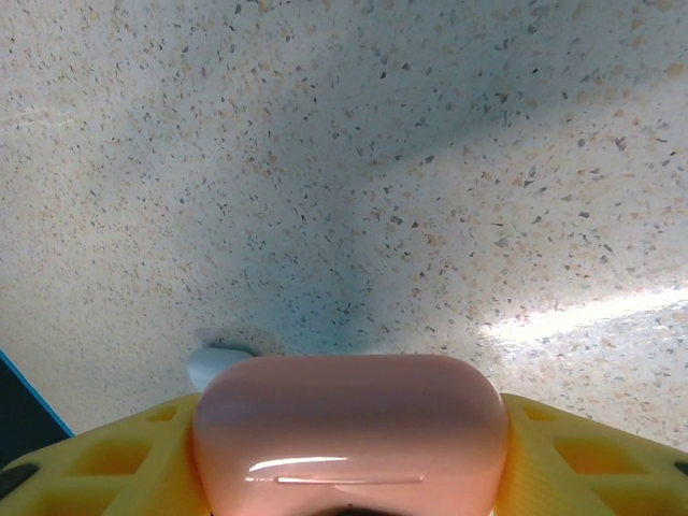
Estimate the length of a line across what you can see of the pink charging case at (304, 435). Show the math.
Actual size ≈ 5.5 cm
Opposite edges: (192, 435), (506, 435)
Size in pixels = 506 - 192 = 314 px
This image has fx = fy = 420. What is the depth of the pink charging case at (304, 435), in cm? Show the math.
Distance from the camera = focal length × actual size / size in pixels = 420 × 5.5 / 314 = 7.4 cm
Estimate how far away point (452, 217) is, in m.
0.154
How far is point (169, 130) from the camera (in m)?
0.201
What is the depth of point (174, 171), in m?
0.213
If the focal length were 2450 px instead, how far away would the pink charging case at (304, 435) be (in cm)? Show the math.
Distance from the camera = focal length × actual size / size in pixels = 2450 × 5.5 / 314 = 42.9 cm
